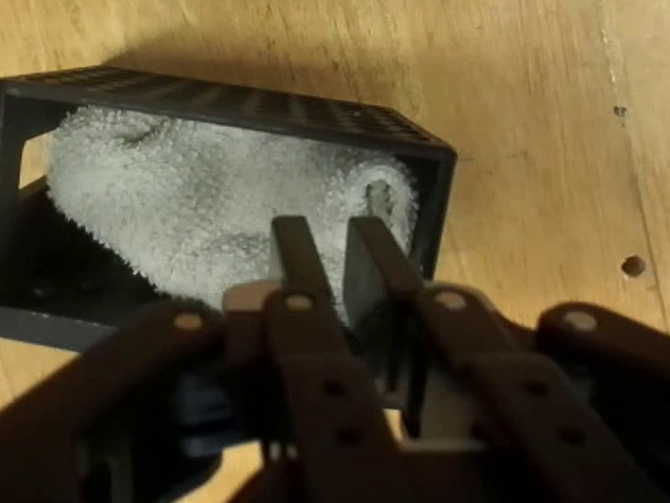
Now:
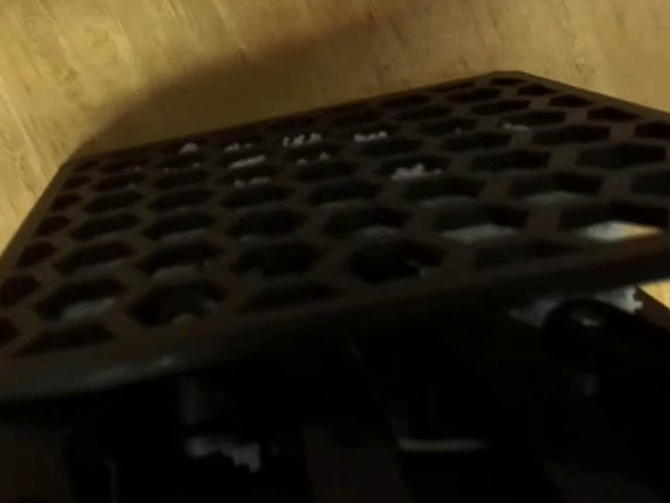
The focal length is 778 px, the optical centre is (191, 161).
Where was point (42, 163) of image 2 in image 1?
[47, 63]
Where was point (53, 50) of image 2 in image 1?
out of view
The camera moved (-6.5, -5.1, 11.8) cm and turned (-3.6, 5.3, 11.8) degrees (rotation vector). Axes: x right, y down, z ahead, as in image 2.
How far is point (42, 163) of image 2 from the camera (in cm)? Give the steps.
In image 1: (47, 63)
Lens distortion: small
Without the rotation = (47, 63) rotated by (3.6, -5.3, -11.8) degrees = (-53, 51)
Parallax in y = 51 - 163 = -112 px
Pixels from centre = 51 - 161 = -110 px
Depth = (focal length * move down - pixels from centre * move ahead) / parallax = (778 * (-5.1) - (-110) * 11.8) / (-112) = (-3967.8 - (-1298)) / (-112) = -2669.8 / (-112) = 23.8 cm
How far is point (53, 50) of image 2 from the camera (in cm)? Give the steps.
In image 1: out of view, so can't triangulate
Depth by eye ≈ 22.3 cm
